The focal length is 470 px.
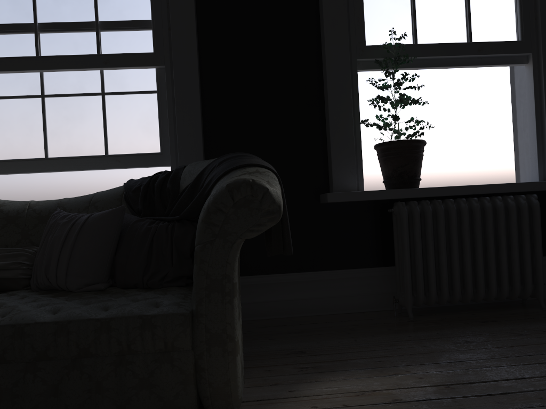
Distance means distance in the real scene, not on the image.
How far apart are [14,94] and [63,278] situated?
1.78 meters

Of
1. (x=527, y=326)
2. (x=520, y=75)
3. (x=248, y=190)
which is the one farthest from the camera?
(x=520, y=75)

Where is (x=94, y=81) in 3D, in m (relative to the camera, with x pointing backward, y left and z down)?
(-3.46, 1.30, -0.97)

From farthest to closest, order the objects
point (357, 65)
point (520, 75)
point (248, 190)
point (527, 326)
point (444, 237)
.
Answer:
point (520, 75)
point (357, 65)
point (444, 237)
point (527, 326)
point (248, 190)

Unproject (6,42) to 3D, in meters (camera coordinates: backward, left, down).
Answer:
(-3.36, 1.89, -1.22)

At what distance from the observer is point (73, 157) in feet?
11.2

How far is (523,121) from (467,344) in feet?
7.26

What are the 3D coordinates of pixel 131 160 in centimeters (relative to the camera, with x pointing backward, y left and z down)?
(-345, 103, -39)

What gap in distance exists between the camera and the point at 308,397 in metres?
2.02

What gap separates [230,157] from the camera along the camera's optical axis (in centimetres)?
247

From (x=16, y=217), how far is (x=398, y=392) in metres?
2.33

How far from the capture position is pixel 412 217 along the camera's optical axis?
3353 mm

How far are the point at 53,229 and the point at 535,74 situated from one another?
356 cm

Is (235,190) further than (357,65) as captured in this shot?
No

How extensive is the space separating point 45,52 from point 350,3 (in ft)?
7.37

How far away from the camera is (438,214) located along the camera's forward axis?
10.8 feet

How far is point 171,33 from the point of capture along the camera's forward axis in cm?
339

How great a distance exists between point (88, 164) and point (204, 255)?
195 cm

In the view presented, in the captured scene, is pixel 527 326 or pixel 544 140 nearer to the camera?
pixel 527 326

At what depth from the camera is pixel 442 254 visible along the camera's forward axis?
3.28 meters

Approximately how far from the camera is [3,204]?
289 cm

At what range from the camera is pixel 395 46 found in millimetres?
3537

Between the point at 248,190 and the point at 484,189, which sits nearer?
the point at 248,190
